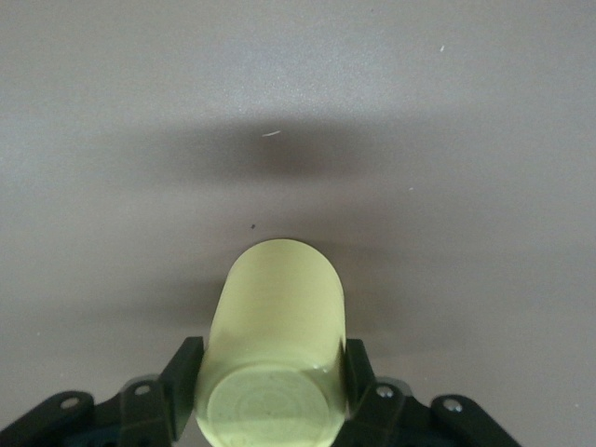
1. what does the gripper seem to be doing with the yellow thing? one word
grasping
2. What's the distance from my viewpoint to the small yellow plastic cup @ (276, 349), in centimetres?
12.3
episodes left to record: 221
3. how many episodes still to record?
221 episodes
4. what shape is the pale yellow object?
roughly cylindrical, slightly tapered
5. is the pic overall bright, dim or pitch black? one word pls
dim
